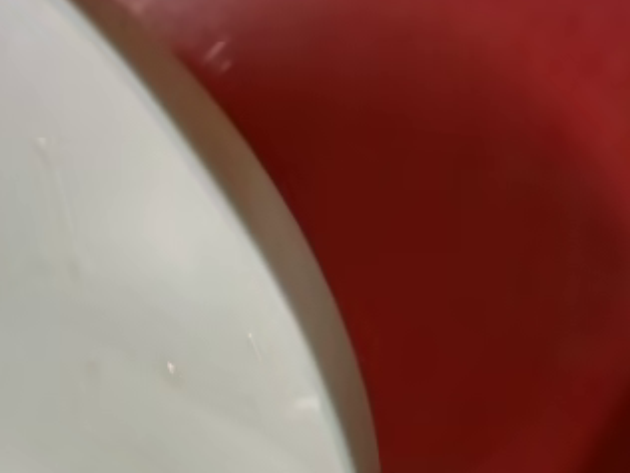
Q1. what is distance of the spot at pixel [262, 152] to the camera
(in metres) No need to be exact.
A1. around 0.16 metres

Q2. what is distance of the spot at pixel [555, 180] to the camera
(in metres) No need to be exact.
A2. around 0.14 metres

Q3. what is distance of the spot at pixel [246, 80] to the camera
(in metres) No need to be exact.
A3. around 0.15 metres

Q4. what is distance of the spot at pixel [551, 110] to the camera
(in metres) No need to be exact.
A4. around 0.13 metres

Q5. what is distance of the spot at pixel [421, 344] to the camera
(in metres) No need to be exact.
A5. around 0.15 metres

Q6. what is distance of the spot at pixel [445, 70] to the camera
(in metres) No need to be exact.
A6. around 0.14 metres

